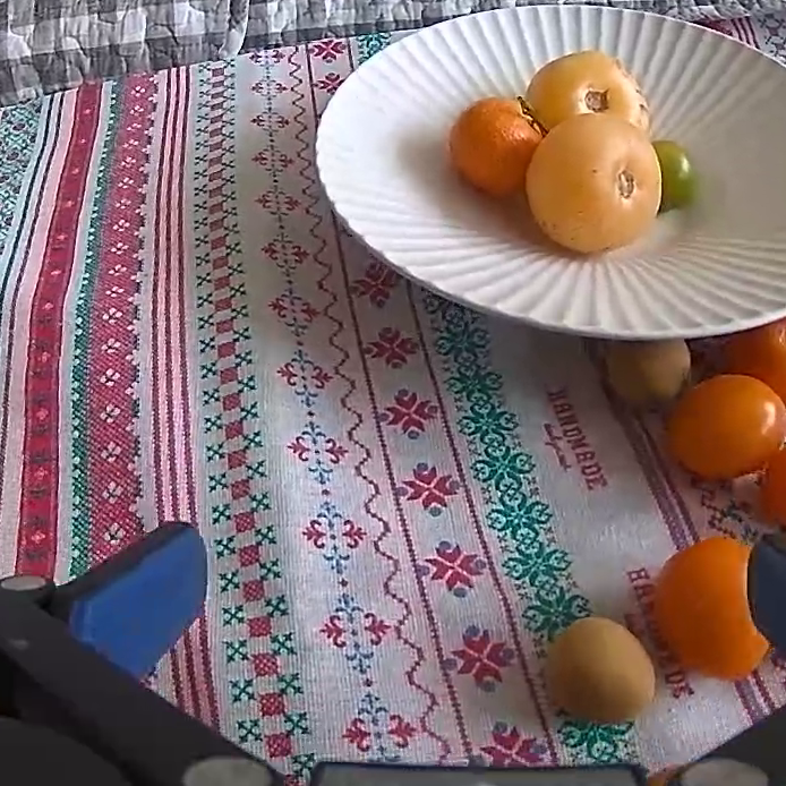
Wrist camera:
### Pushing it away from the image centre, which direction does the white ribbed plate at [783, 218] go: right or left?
right

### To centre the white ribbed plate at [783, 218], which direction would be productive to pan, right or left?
right

